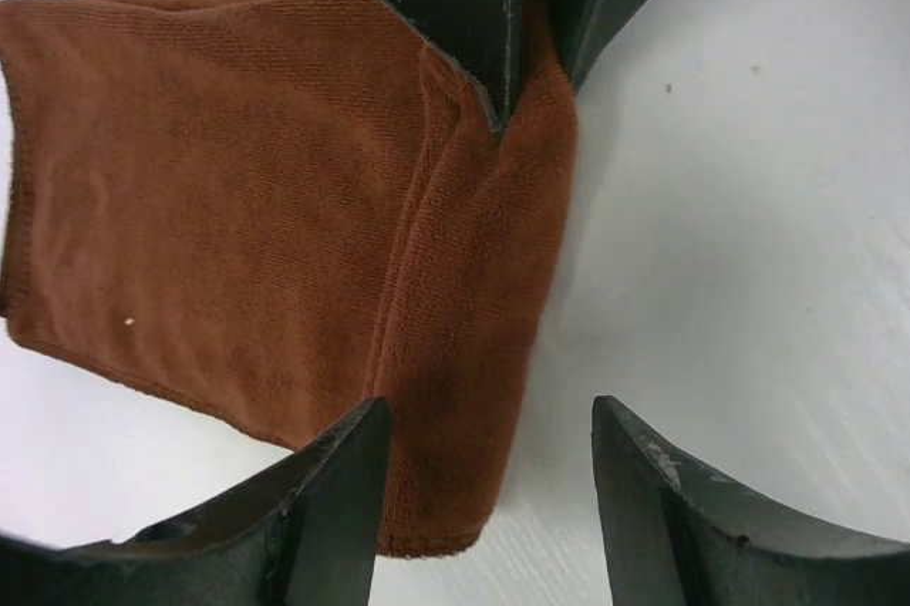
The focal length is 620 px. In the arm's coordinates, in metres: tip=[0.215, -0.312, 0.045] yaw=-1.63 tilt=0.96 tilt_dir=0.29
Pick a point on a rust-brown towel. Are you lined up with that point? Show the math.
Rust-brown towel: at (285, 229)
Going straight down, the gripper lands at: (530, 400)
Offset right in the picture ≈ -0.085 m
Offset up in the picture ≈ 0.054 m
Picture right, in the arm's axes = (cos(yaw), sin(yaw)) = (cos(-1.63), sin(-1.63)) = (-0.059, -0.998)
Picture up, in the arm's axes = (-sin(yaw), cos(yaw)) = (0.998, -0.059)
Move = offset right × picture right + offset up × picture up = -0.085 × (-0.059, -0.998) + 0.054 × (0.998, -0.059) = (0.059, 0.082) m
Goal = tip + move = (0.215, -0.312) + (0.059, 0.082) = (0.274, -0.230) m
Length of the move = √(0.059² + 0.082²) = 0.101 m
Lined up (within 0.02 m)? 0.101 ≥ 0.02, so no
